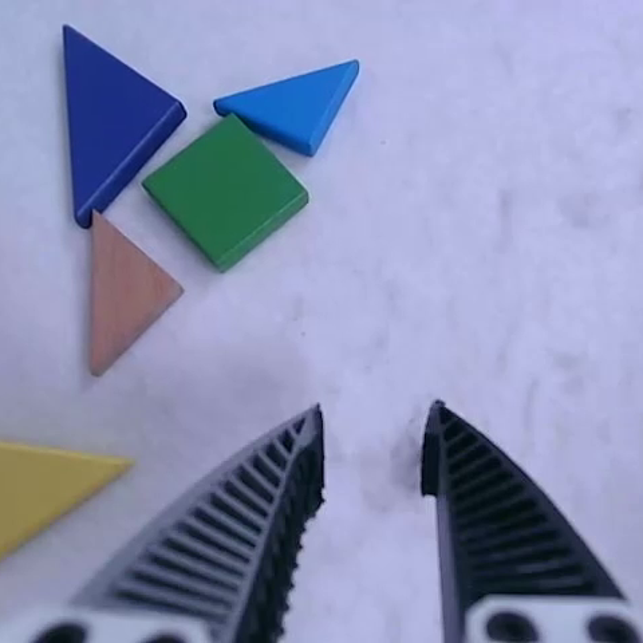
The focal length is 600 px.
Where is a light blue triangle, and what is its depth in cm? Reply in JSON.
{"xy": [291, 106], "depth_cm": 19.1}
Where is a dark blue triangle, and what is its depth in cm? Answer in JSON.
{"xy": [113, 113], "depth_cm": 18.9}
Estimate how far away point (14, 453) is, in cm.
16.5
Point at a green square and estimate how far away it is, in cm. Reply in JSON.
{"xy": [224, 192], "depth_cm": 18.3}
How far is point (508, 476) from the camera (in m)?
0.105
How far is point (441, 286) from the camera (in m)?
0.185
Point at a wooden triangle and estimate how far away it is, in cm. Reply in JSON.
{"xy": [126, 287], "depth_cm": 17.8}
